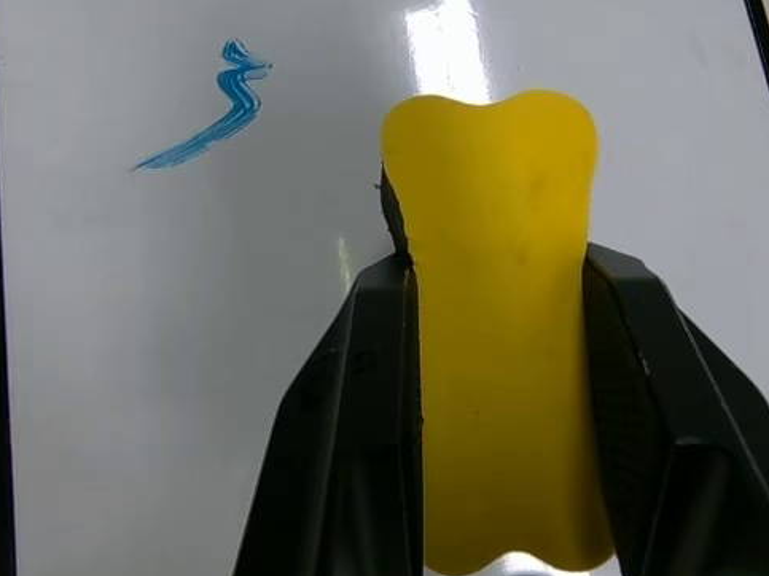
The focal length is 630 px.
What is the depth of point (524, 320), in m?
0.09
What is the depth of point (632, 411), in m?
0.07
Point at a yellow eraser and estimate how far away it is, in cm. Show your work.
Position in the image: (499, 312)
Edges: (488, 106), (506, 551)
Span in the image = √((506 − 488)² + (551 − 106)²) = 445 px
Actual span ≈ 6.0 cm
Distance from the camera = focal length × actual span / span in the image = 630 × 6.0 / 445 = 8.5 cm
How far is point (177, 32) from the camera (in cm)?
15.3
